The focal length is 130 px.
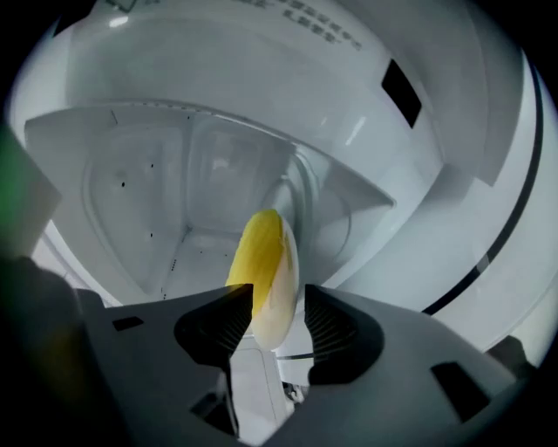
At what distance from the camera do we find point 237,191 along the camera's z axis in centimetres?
31.7

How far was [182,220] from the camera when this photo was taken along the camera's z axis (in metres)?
0.31

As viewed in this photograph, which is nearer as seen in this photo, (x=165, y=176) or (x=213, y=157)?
(x=165, y=176)

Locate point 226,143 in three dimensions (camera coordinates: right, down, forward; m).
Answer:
(-0.111, -0.164, 0.241)

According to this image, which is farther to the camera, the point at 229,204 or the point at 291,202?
the point at 229,204

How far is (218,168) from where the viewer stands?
27.1cm

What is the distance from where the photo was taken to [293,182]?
0.525ft

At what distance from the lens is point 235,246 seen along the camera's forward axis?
0.38 m

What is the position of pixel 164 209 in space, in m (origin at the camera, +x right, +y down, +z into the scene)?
(-0.239, -0.025, 0.223)

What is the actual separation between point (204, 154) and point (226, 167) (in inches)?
2.17

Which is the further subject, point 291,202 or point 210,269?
point 210,269

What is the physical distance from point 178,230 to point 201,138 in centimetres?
23.2

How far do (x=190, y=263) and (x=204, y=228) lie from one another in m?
0.12

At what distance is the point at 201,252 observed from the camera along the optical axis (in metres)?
0.31

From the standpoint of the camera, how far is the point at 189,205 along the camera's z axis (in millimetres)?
309

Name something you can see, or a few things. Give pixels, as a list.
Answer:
- microwave [149,219]
- corn [262,263]

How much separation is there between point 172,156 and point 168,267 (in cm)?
22.8

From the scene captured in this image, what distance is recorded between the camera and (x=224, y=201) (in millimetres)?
328
